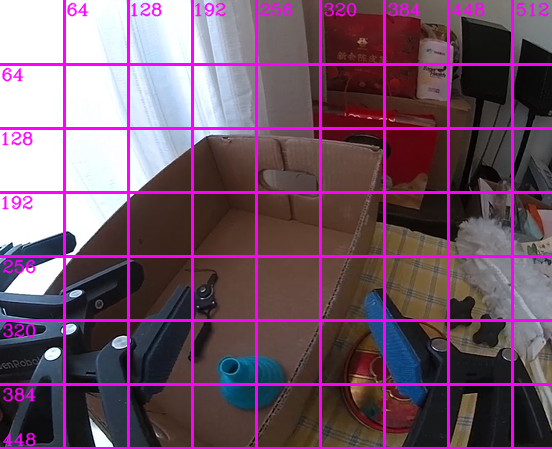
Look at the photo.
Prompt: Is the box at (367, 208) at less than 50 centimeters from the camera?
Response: Yes

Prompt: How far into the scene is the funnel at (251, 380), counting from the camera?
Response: 20.4 centimeters

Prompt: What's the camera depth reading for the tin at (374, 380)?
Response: 18.6 centimeters

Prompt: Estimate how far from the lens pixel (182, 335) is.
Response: 9.0 centimeters

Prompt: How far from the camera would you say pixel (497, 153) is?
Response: 73.3 centimeters

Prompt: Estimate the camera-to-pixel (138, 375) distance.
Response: 6.0 centimeters

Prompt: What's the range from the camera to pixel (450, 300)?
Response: 24.6 centimeters

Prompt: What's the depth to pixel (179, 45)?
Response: 26.5 centimeters

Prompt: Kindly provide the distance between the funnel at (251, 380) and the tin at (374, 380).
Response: 10.6 centimeters

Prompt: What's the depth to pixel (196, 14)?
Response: 25.1 centimeters

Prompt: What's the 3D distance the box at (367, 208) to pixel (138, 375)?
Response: 19.1 centimeters

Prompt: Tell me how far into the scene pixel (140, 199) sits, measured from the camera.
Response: 29.5 centimeters

